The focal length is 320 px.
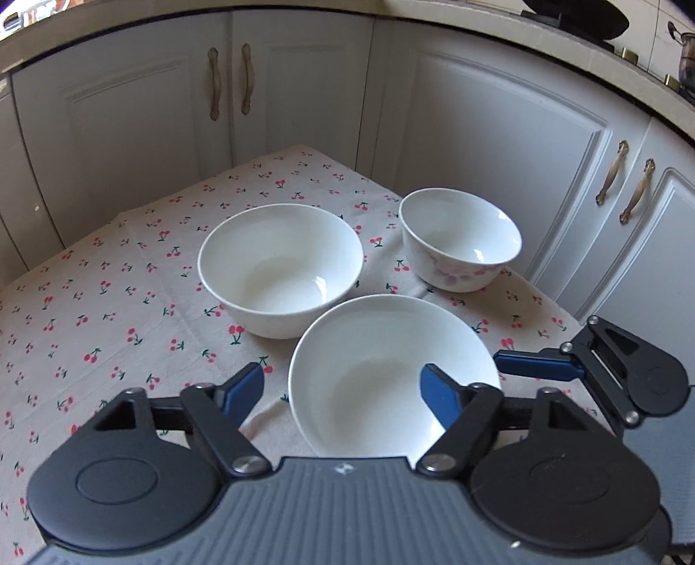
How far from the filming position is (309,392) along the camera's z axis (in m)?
0.159

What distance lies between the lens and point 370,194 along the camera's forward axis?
0.364m

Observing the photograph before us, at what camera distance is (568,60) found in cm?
32.7

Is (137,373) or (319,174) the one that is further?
(319,174)

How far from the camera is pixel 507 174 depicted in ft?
1.915

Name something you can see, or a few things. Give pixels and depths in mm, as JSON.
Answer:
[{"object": "cherry-print tablecloth", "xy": [109, 304], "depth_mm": 228}]

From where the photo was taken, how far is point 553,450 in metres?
0.053

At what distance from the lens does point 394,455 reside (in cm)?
17.6

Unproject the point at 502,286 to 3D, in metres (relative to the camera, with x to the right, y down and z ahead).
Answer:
(0.148, -0.005, 0.279)

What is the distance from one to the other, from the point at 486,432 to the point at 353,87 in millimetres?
813

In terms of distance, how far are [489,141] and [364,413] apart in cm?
61.4

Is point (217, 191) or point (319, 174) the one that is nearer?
point (217, 191)

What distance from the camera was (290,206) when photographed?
245mm

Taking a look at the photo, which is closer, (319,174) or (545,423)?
(545,423)

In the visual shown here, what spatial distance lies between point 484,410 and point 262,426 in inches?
5.53

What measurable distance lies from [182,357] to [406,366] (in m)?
0.155

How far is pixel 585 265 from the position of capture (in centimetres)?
52.9

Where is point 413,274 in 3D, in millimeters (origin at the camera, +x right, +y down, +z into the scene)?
(60, -15, 281)
